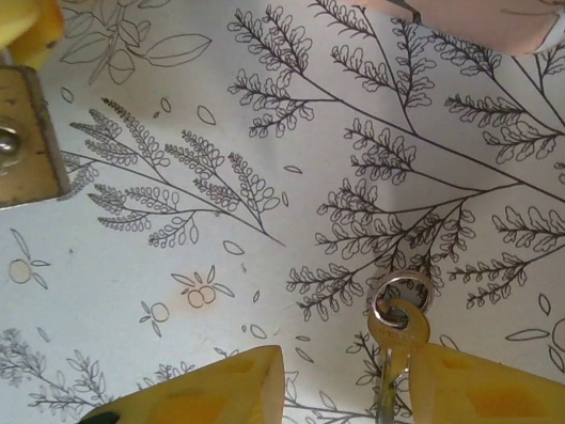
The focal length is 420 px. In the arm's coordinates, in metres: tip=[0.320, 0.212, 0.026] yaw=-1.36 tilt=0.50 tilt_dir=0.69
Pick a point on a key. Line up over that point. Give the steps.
Key: at (390, 366)
Going straight down, the gripper lands at: (359, 345)
Error right in the picture ≈ 0.007 m
Error up in the picture ≈ -0.005 m
Picture right, in the arm's axes = (cos(yaw), sin(yaw)) = (cos(-1.36), sin(-1.36)) = (0.209, -0.978)
Picture up, in the arm's axes = (-sin(yaw), cos(yaw)) = (0.978, 0.209)
Move = error right × picture right + error up × picture up = 0.007 × (0.209, -0.978) + (-0.005) × (0.978, 0.209) = (-0.003, -0.008) m
New position = tip + move = (0.320, 0.212) + (-0.003, -0.008) = (0.317, 0.204) m
Length of the move = √((-0.003)² + (-0.008)²) = 0.009 m
Lined up already (within 0.02 m)? 0.009 < 0.02, so yes
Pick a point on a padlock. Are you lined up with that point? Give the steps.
Padlock: at (18, 140)
Going straight down, the gripper lands at: (359, 345)
Error right in the picture ≈ -0.055 m
Error up in the picture ≈ 0.049 m
Picture right, in the arm's axes = (cos(yaw), sin(yaw)) = (cos(-1.36), sin(-1.36)) = (0.209, -0.978)
Picture up, in the arm's axes = (-sin(yaw), cos(yaw)) = (0.978, 0.209)
Move = error right × picture right + error up × picture up = -0.055 × (0.209, -0.978) + 0.049 × (0.978, 0.209) = (0.036, 0.064) m
New position = tip + move = (0.320, 0.212) + (0.036, 0.064) = (0.356, 0.276) m
Length of the move = √(0.036² + 0.064²) = 0.073 m
Lined up (within 0.02 m)? 0.073 ≥ 0.02, so no
